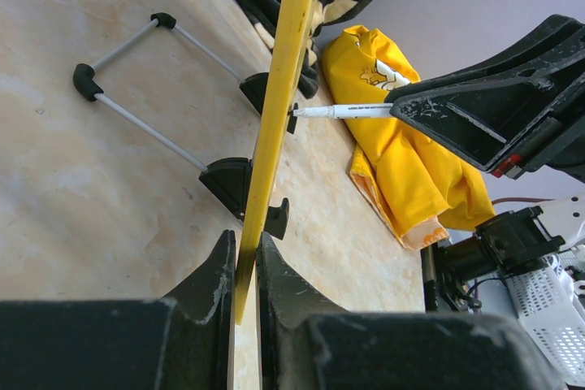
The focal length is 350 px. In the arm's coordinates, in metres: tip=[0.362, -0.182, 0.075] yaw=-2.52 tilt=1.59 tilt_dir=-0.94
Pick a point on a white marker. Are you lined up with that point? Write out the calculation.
White marker: at (344, 111)
Spot straight below the gripper: (166, 294)
Gap right in the image ≈ 0.075 m
Gap up in the image ≈ 0.133 m
Image right, in the arm's axes = (cos(yaw), sin(yaw)) = (cos(-2.52), sin(-2.52)) = (-0.813, -0.582)
Image up, in the arm's axes = (-sin(yaw), cos(yaw)) = (0.582, -0.813)
Move = gap right × image right + gap up × image up = 0.075 × (-0.813, -0.582) + 0.133 × (0.582, -0.813) = (0.016, -0.152) m
New position = tip + move = (0.362, -0.182) + (0.016, -0.152) = (0.378, -0.334) m
Distance to move = √(0.016² + (-0.152)²) = 0.153 m
Lined up (within 0.02 m)? 0.153 ≥ 0.02, so no
